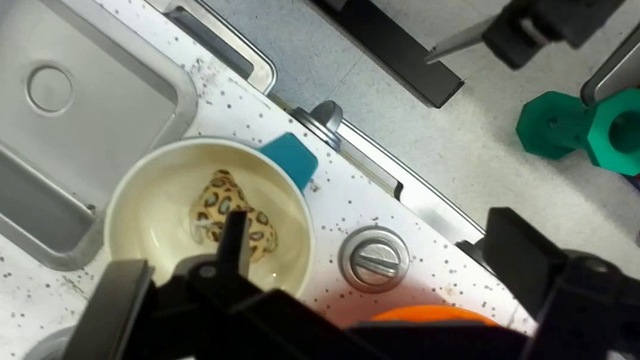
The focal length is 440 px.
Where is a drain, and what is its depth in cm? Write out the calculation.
Location: (50, 86)
Opposite edges: (50, 65), (50, 113)
Size in pixels = 113 - 65 = 48 px
Actual size ≈ 4.2 cm
Depth = focal length · actual size / size in pixels = 440 · 4.2 / 48 = 38.5 cm
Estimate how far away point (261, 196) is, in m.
0.292
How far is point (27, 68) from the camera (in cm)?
38.6
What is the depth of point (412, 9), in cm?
85.6
